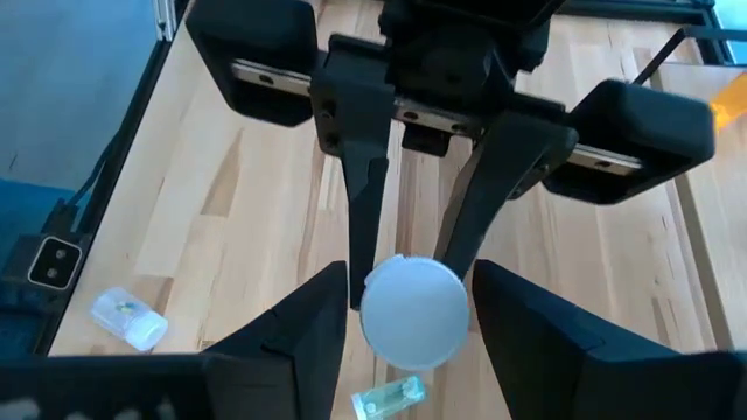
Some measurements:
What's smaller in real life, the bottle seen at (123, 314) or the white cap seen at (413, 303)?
The white cap.

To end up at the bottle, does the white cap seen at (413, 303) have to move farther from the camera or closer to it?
Farther.

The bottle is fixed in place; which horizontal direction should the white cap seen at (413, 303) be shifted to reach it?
Left.

